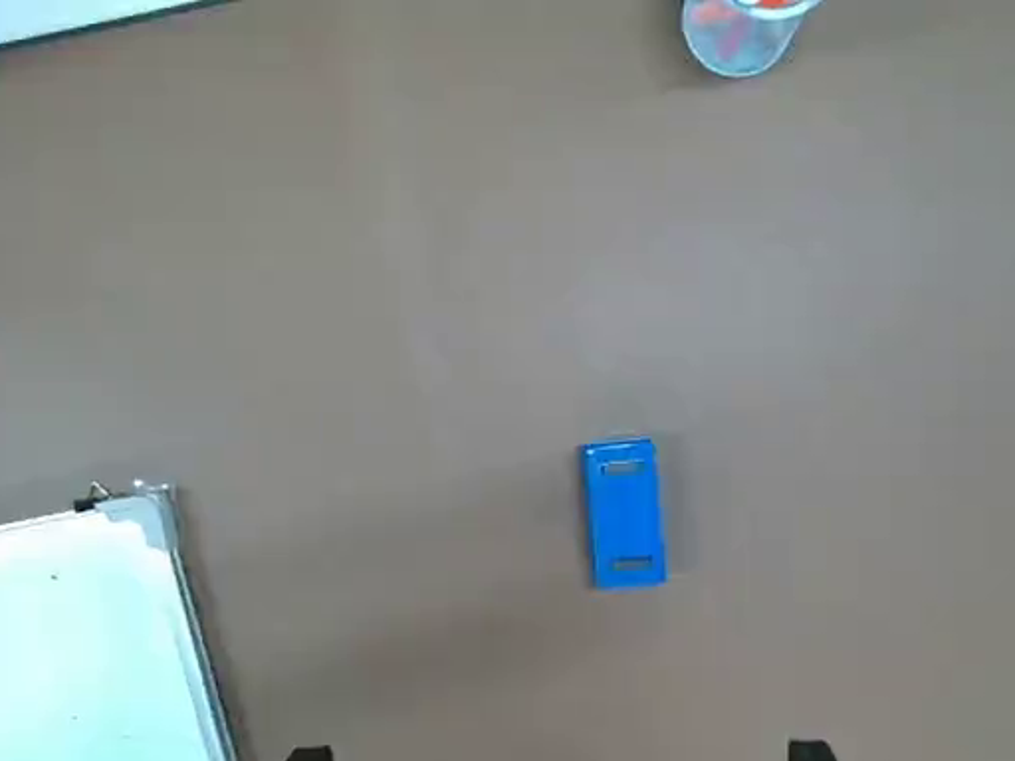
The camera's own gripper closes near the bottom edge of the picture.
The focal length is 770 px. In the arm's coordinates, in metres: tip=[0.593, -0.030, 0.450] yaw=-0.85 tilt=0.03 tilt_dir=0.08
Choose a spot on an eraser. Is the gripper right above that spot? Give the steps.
Eraser: pixel (623, 516)
Spot straight below the gripper: (590, 505)
Gap right in the image ~ 0.023 m
Gap up in the image ~ -0.008 m
Image right, in the arm's axes = (cos(yaw), sin(yaw)) = (cos(-0.85), sin(-0.85)) = (0.660, -0.751)
Image up, in the arm's axes = (-sin(yaw), cos(yaw)) = (0.751, 0.660)
Move = gap right * image right + gap up * image up = 0.023 * (0.660, -0.751) + (-0.008) * (0.751, 0.660) = (0.009, -0.023) m
New position = tip + move = (0.593, -0.030) + (0.009, -0.023) = (0.602, -0.053) m
Length of the move = sqrt(0.009**2 + (-0.023)**2) = 0.025 m
Lined up (within 0.02 m)? 0.025 >= 0.02, so no
